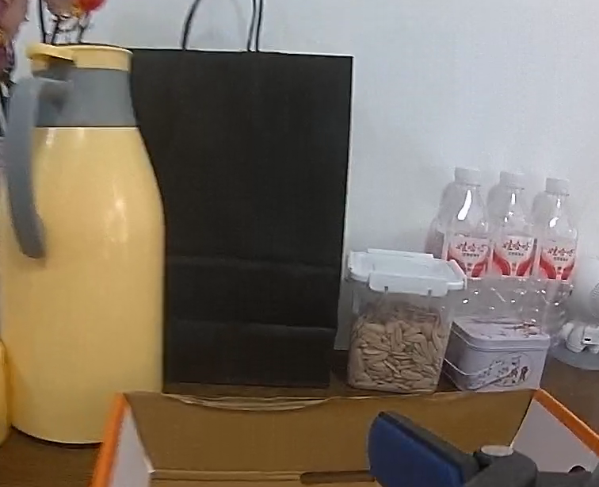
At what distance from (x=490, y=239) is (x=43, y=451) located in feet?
1.71

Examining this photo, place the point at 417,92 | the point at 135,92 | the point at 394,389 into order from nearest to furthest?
1. the point at 135,92
2. the point at 394,389
3. the point at 417,92

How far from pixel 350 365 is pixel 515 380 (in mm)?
186

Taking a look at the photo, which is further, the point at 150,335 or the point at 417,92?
the point at 417,92

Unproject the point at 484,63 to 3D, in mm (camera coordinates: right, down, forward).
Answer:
(230, -215, 673)

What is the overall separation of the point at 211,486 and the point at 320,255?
251mm

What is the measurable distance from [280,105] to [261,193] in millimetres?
85

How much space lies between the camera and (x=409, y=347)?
0.58m

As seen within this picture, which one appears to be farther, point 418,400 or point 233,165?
point 233,165

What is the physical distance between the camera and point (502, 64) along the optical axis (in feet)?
2.22

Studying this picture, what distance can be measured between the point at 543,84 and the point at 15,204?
0.62 meters

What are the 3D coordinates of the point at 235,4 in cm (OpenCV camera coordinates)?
(-6.3, -26.8, 62.5)

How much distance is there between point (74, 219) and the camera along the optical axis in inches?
15.73

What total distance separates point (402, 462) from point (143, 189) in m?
0.36

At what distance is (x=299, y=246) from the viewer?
0.57 metres

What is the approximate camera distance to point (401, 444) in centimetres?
12.5

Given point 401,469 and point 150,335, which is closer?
point 401,469

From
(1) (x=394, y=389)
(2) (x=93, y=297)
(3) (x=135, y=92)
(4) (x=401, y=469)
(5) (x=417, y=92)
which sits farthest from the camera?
(5) (x=417, y=92)

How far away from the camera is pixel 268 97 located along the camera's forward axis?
0.54m

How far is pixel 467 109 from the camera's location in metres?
0.68

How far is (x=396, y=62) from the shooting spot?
661 millimetres

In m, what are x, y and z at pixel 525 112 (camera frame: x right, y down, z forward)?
(0.287, -0.162, 0.691)

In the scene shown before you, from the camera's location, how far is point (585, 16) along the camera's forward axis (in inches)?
26.68
